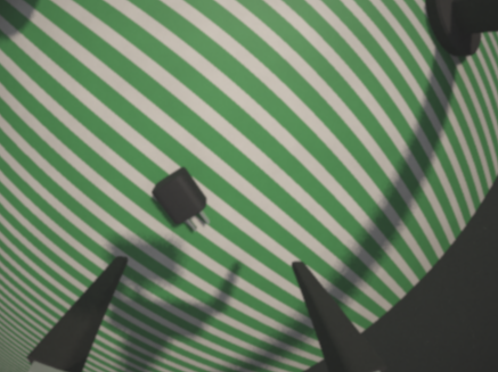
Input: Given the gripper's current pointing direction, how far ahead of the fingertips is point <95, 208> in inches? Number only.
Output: 3
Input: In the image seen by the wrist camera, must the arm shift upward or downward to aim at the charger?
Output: up
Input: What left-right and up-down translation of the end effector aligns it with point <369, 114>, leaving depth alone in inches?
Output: 6 right, then 3 up
